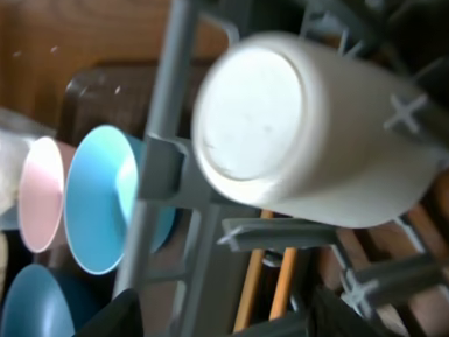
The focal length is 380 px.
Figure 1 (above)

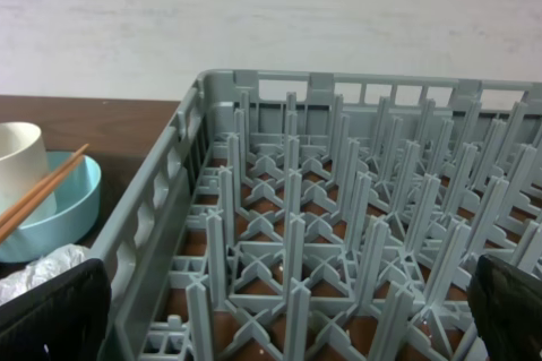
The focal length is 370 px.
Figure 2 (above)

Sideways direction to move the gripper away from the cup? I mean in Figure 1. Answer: left
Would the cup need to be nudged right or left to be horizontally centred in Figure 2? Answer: right
